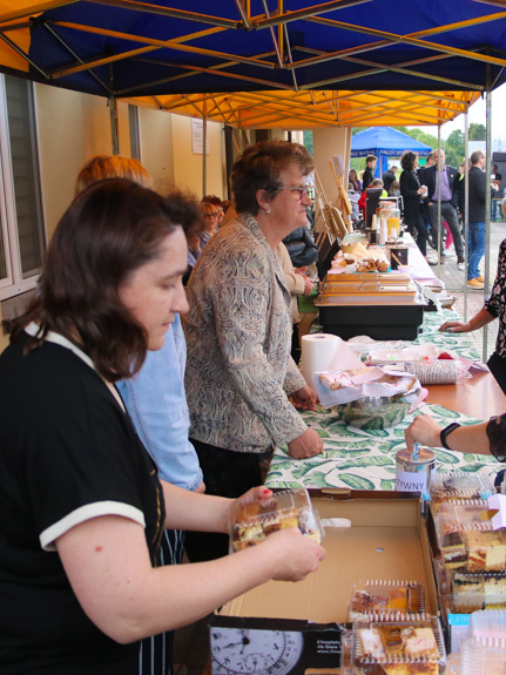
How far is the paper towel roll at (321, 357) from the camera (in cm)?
281.8
